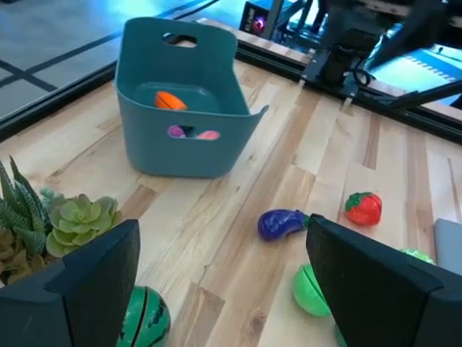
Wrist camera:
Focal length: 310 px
<question>Which edge of the photo, left or right, is the round lime-green toy at pixel <308, 295> farther from?</question>
<answer>Left</answer>
<question>To drag the round lime-green toy at pixel <308, 295> toward the centre of the photo, which way should it be pulled, right or left?</question>
<answer>Left</answer>
